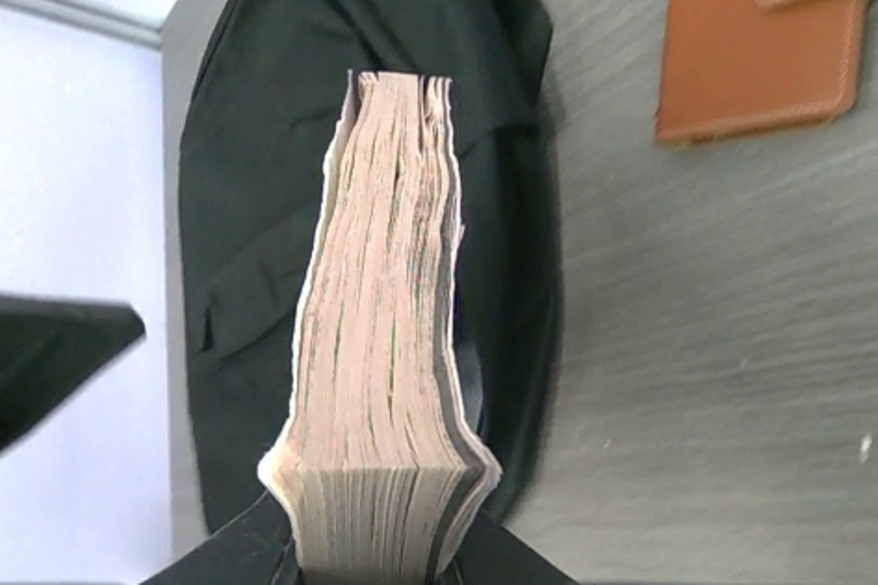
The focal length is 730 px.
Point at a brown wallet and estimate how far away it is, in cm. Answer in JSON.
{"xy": [767, 6], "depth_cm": 26.8}
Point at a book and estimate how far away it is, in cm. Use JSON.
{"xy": [379, 474], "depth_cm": 8.7}
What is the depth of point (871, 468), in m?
0.250
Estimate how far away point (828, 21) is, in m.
0.252
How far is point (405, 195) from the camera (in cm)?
11.3
